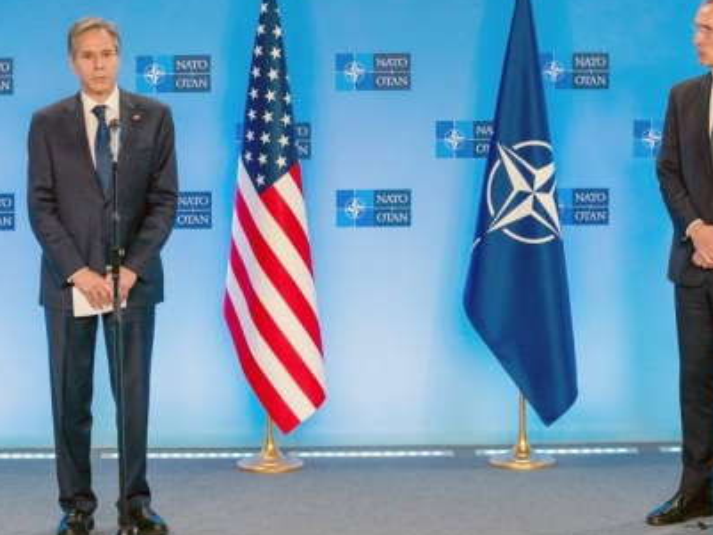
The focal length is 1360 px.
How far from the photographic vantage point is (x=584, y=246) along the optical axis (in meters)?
6.57

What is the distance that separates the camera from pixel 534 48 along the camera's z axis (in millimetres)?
6126

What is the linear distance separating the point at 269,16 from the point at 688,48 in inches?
79.8

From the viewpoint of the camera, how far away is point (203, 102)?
652 cm

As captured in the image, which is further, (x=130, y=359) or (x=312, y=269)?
(x=312, y=269)

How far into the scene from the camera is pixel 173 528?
5.12 m

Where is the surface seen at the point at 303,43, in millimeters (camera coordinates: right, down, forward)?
(-254, -1069, 6505)

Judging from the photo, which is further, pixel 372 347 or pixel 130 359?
pixel 372 347

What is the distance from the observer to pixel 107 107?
4.88 m

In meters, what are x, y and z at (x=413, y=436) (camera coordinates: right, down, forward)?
(0.28, 0.82, 6.65)

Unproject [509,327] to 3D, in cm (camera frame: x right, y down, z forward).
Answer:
(70, 28, 619)

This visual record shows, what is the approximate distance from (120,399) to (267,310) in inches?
62.3

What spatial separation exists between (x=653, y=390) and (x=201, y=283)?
226 centimetres

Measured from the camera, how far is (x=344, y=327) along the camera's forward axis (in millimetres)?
6630

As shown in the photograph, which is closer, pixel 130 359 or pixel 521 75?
pixel 130 359

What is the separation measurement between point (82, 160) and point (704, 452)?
2.52 m

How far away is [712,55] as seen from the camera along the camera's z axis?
15.8ft

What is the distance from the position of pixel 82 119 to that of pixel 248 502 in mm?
1703

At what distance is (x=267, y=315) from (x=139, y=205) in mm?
1307

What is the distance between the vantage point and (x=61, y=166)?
192 inches

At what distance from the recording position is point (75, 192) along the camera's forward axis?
4.87 metres
